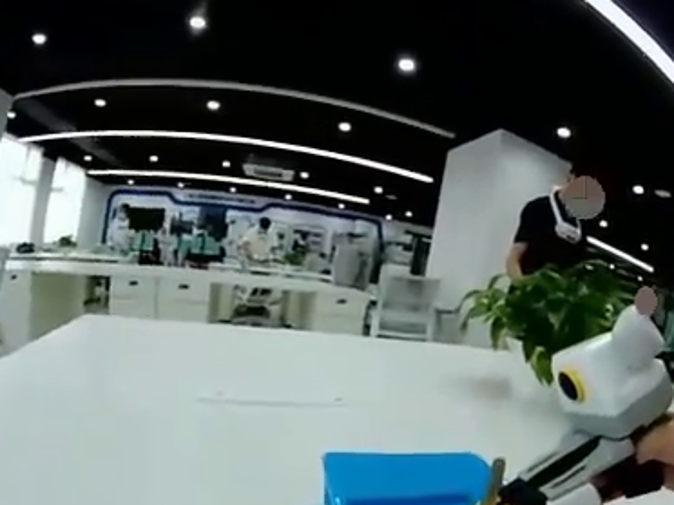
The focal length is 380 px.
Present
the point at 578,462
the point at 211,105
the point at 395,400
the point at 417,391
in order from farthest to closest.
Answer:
1. the point at 211,105
2. the point at 417,391
3. the point at 395,400
4. the point at 578,462

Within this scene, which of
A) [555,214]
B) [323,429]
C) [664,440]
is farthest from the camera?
[555,214]

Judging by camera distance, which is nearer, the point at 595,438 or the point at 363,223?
the point at 595,438

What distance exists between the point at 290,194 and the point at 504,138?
3.244m

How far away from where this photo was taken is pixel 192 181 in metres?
5.630

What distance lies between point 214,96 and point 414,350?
3.942 m

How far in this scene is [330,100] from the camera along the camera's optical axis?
12.487ft

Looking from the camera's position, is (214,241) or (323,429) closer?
(323,429)

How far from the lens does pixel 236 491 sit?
12.21 inches

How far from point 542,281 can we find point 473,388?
28.8 centimetres

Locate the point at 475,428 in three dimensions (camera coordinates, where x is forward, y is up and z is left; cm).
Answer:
(54.2, -28.2, -22.4)

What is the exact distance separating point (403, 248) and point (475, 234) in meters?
2.259

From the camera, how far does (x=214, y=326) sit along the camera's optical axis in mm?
1060

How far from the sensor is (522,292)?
0.745 m

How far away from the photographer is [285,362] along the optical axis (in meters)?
0.792

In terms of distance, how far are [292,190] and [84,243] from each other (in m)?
3.667

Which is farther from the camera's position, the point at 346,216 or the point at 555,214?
the point at 346,216

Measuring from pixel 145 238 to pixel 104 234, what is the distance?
129.2 cm

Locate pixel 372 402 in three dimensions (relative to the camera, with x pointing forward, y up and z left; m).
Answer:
(0.618, -0.258, -0.058)

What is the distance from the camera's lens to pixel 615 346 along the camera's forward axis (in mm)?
189

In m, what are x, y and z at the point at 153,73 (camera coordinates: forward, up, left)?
(3.314, 1.950, 1.918)

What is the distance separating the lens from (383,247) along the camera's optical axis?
17.929 ft

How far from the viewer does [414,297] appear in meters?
3.098
